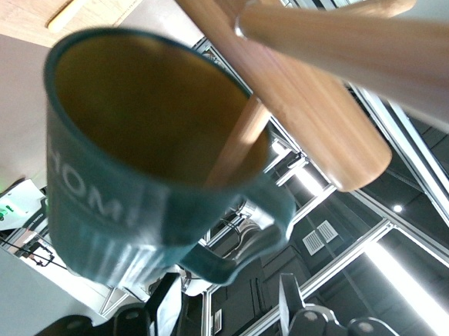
1. what's the in-plane offset to the wooden cutting board at (25,17) from the tool tip's line
(Unit: cm) Roughly is fine. Return JSON. Use signs: + is right and down.
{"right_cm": -27, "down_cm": -25}
2. teleop check: sideways distance from claw to the cup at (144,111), in cm? Roughly is fine. Return JSON. Positive means right.
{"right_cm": -4}
3. How far past the fingertips, in the pointing direction, is the wooden cutting board at (25,17), in cm? Roughly is fine. Return JSON.
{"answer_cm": 23}
4. What's the hand-relative offset to the handle at (218,271), in cm? Roughly is fine. Return JSON. Use signs: + is right and down and forward.
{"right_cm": -1, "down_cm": -2, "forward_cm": -1}
5. As seen by the hand camera, should the hand move up or down to line up on the cup? Return JSON.
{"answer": "up"}
